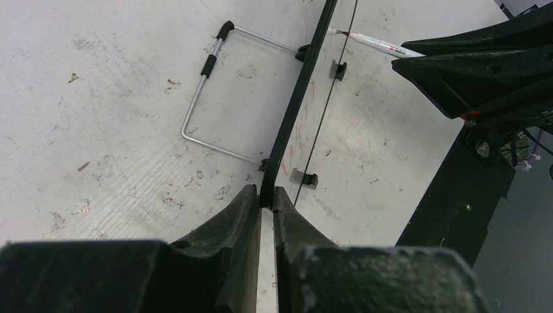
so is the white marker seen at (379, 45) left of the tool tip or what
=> No.
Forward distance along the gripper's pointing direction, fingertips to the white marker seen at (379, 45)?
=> Around 172 millimeters.
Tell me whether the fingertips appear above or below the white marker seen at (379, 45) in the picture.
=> Below.
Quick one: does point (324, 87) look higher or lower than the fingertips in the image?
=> Higher.
